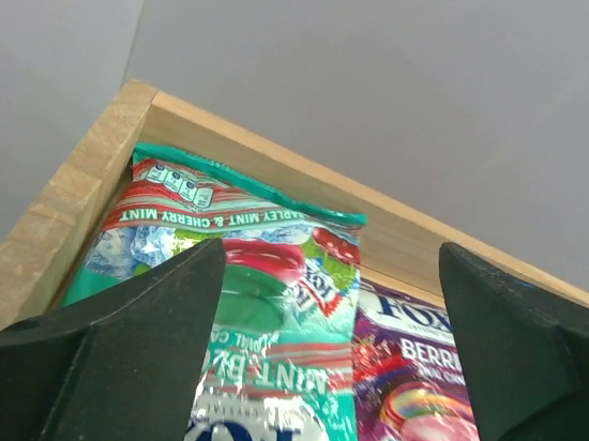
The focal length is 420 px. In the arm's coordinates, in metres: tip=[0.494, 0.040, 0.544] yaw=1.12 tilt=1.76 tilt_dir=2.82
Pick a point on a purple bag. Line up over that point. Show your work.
Purple bag: pixel (412, 407)
Spot straight below the gripper: (261, 328)
Offset right in the image ≈ 0.083 m
Offset up in the image ≈ -0.010 m
Image right, in the arm's axes = (cos(yaw), sin(yaw)) = (cos(1.12), sin(1.12)) = (0.436, 0.900)
Image up, in the arm's axes = (-sin(yaw), cos(yaw)) = (-0.900, 0.436)
Move = offset right · image right + offset up · image up = 0.083 · (0.436, 0.900) + (-0.010) · (-0.900, 0.436) = (0.045, 0.070) m
Goal = tip + move = (0.494, 0.040) + (0.045, 0.070) = (0.539, 0.110) m
Distance to move = √(0.045² + 0.070²) = 0.083 m
Lined up before the move (within 0.02 m)? 0.083 ≥ 0.02, so no
